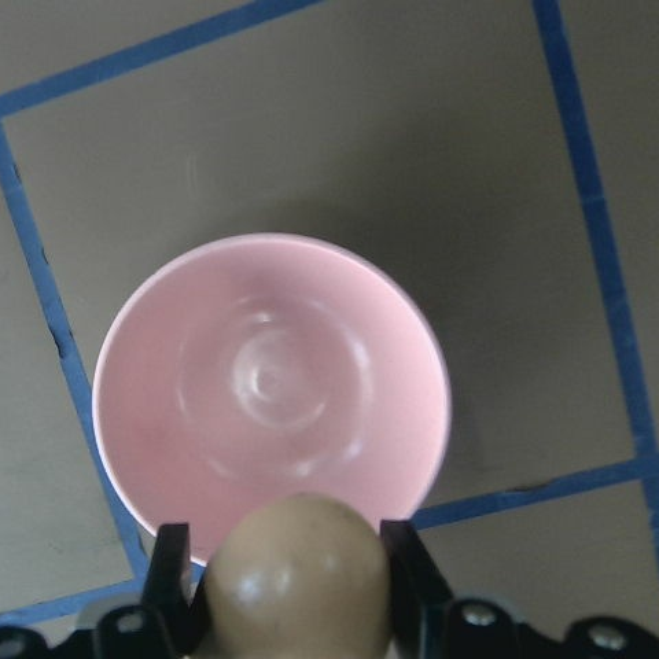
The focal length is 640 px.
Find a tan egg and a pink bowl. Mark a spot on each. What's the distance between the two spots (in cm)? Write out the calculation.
Tan egg: at (295, 584), depth ~ 13.4 cm
Pink bowl: at (268, 370), depth ~ 28.2 cm
Gap in the image plane ~ 3.5 cm
Depth gap = 28.2 - 13.4 = 14.8 cm
Total distance = sqrt(gap in the image plane**2 + depth gap**2) = sqrt(3.5**2 + 14.8**2) = 15.2 cm
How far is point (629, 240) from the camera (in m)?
0.264
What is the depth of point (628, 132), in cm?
25.7
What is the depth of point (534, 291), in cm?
27.1
